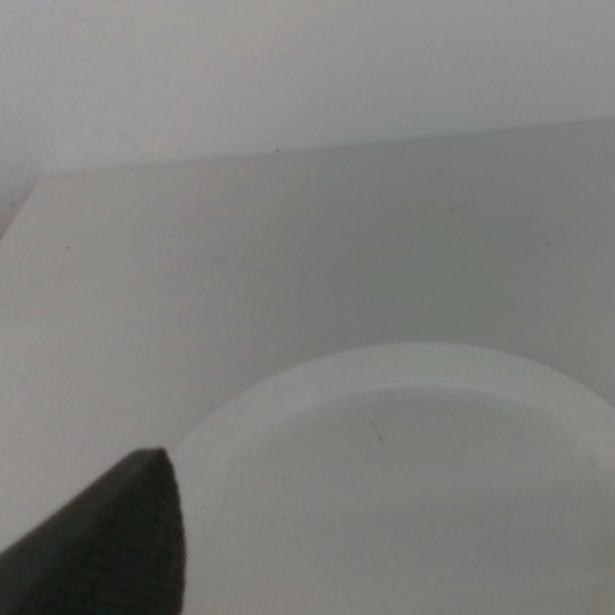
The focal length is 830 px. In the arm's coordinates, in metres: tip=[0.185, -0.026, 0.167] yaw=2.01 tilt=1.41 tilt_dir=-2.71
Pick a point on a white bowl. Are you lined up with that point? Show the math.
White bowl: pixel (412, 478)
Where the gripper would land, going straight down: below the image
Offset right in the image ≈ -0.005 m
Offset up in the image ≈ 0.152 m
Image right, in the arm's axes = (cos(yaw), sin(yaw)) = (cos(2.01), sin(2.01)) = (-0.425, 0.905)
Image up, in the arm's axes = (-sin(yaw), cos(yaw)) = (-0.905, -0.425)
Move = offset right × image right + offset up × image up = -0.005 × (-0.425, 0.905) + 0.152 × (-0.905, -0.425) = (-0.135, -0.069) m
Target = tip + move = (0.185, -0.026) + (-0.135, -0.069) = (0.050, -0.095) m
Length of the move = √((-0.135)² + (-0.069)²) = 0.152 m
Lined up (within 0.02 m)? 0.152 ≥ 0.02, so no
